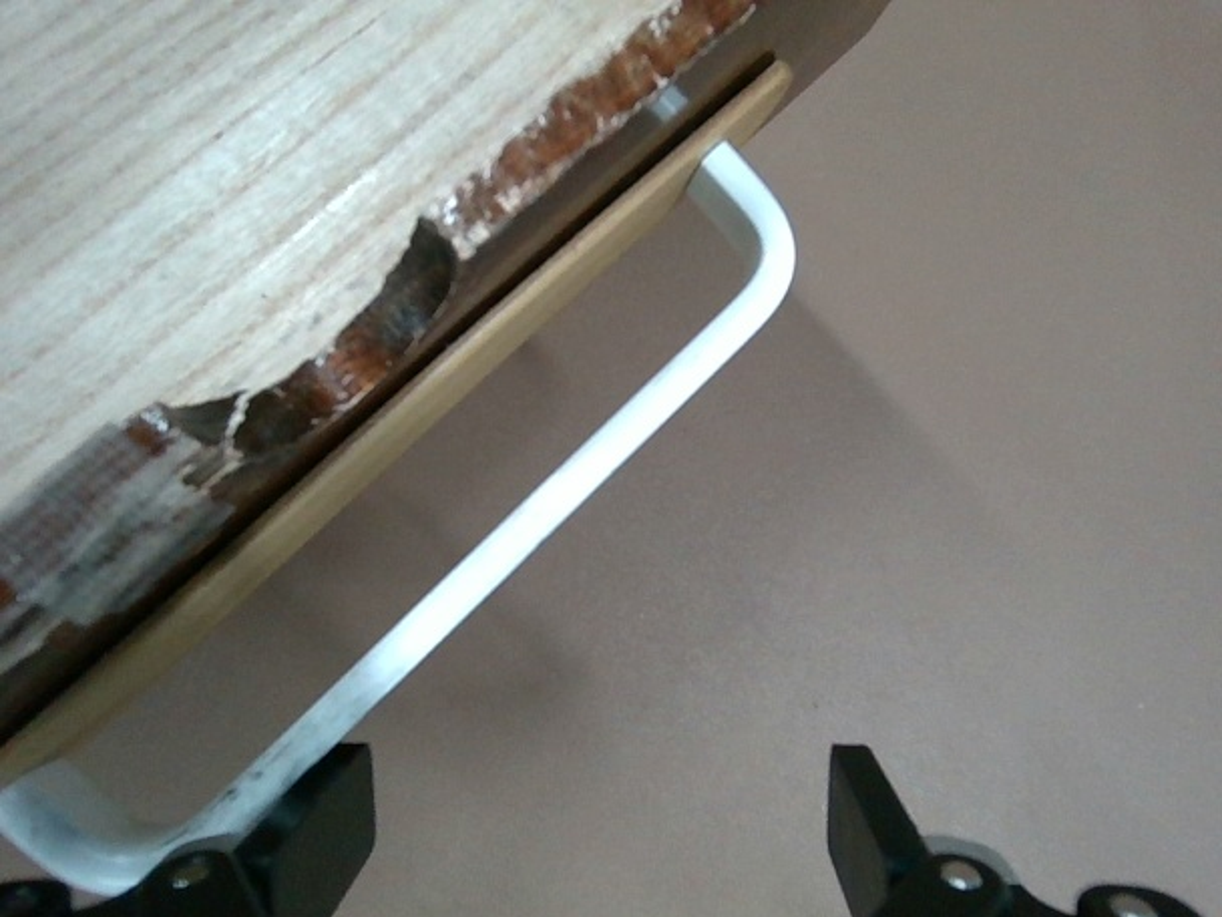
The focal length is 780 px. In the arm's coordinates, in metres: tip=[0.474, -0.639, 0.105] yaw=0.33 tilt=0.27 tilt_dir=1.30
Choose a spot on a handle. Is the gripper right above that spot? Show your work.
Handle: at (55, 815)
Spot straight below the gripper: (571, 710)
Offset right in the picture ≈ -0.092 m
Offset up in the picture ≈ 0.005 m (measured parallel to the ground, though from here the point appears below the landing spot)
Picture right, in the arm's axes = (cos(yaw), sin(yaw)) = (cos(0.33), sin(0.33)) = (0.946, 0.324)
Picture up, in the arm's axes = (-sin(yaw), cos(yaw)) = (-0.324, 0.946)
Move = offset right · picture right + offset up · picture up = -0.092 · (0.946, 0.324) + 0.005 · (-0.324, 0.946) = (-0.089, -0.025) m
New position = tip + move = (0.474, -0.639) + (-0.089, -0.025) = (0.385, -0.664) m
Distance to move = √((-0.089)² + (-0.025)²) = 0.092 m
Lined up (within 0.02 m)? 0.092 ≥ 0.02, so no
